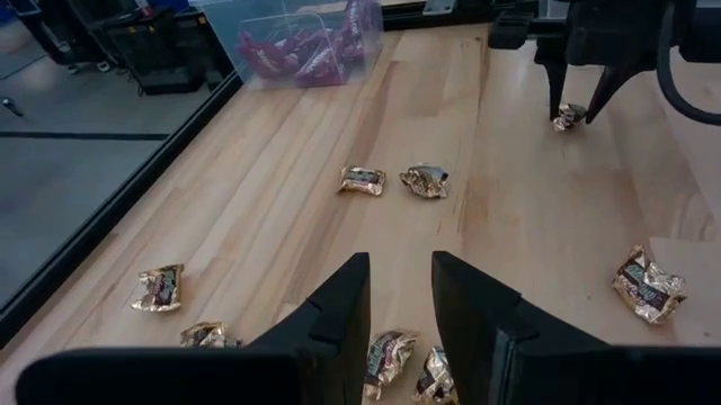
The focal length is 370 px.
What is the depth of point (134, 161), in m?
2.17
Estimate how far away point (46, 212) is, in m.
1.98
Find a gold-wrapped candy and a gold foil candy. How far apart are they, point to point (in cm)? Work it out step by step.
Gold-wrapped candy: at (649, 288), depth ≈ 23.9 cm
Gold foil candy: at (362, 179), depth ≈ 37.4 cm
Gap in the image plane ≈ 20.8 cm
Depth gap = 37.4 - 23.9 = 13.5 cm
Distance = sqrt(gap in the image plane^2 + depth gap^2) = sqrt(20.8^2 + 13.5^2) = 24.8 cm
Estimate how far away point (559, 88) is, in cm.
34.9
